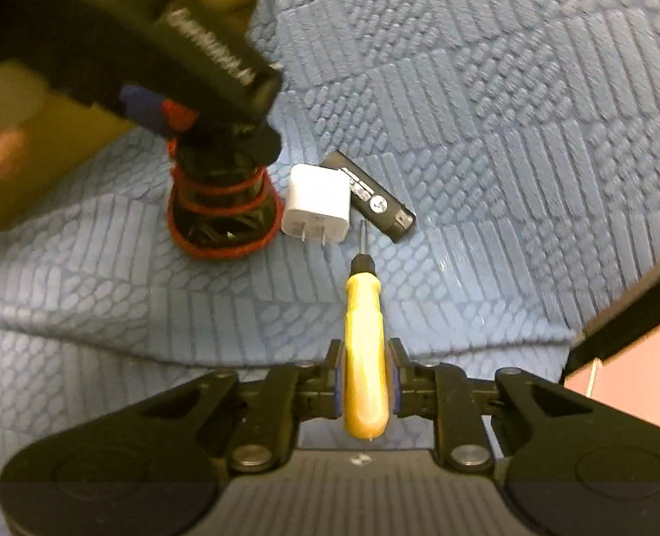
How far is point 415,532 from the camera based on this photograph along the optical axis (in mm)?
41

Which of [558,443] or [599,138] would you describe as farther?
[599,138]

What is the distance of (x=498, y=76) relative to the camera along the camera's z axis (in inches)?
8.61

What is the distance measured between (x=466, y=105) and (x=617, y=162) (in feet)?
0.387

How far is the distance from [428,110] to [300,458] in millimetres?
268

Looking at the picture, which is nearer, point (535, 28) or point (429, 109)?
point (535, 28)

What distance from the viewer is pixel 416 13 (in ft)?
0.740

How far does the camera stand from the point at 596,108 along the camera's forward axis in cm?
18.7

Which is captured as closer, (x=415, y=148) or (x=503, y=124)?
(x=503, y=124)

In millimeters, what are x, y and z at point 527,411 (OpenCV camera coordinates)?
(41, 30, 66)

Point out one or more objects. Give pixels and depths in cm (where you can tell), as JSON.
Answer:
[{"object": "dark edge band", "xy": [658, 300]}, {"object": "white charger plug", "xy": [316, 207]}, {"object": "yellow-handled screwdriver", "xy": [364, 345], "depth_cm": 13.8}, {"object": "black USB stick", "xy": [374, 197]}]

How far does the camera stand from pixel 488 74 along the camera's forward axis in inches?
8.75

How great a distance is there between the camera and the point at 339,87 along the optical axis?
29.1cm

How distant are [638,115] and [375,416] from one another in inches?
9.67

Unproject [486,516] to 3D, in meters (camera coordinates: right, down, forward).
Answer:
(0.022, 0.036, 0.042)

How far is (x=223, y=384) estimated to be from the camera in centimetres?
8.5

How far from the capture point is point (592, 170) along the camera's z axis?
0.208 metres

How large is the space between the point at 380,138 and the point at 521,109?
0.118 metres
